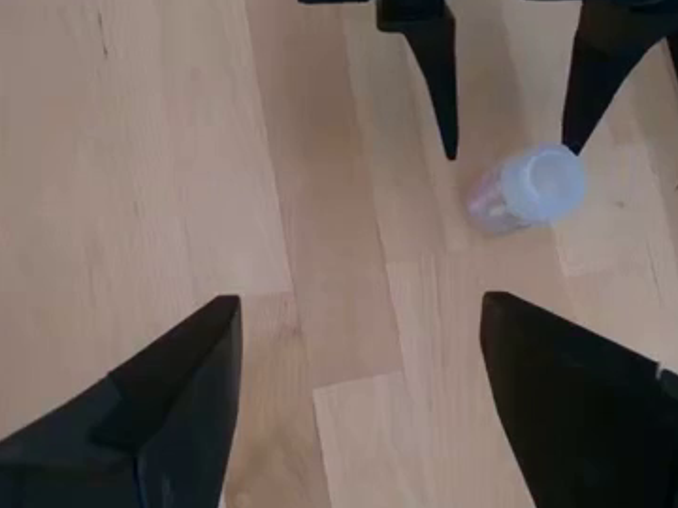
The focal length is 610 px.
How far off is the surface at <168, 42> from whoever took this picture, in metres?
0.305 metres
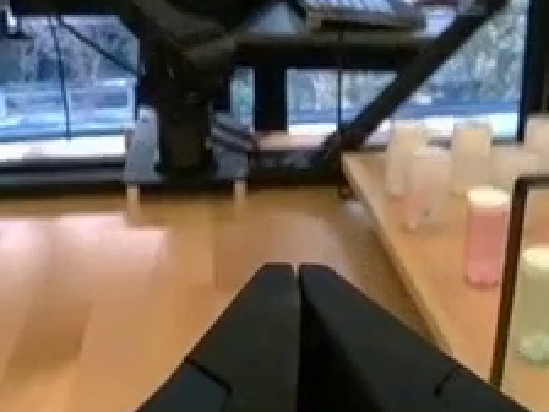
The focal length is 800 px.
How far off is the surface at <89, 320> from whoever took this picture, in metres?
0.590 metres
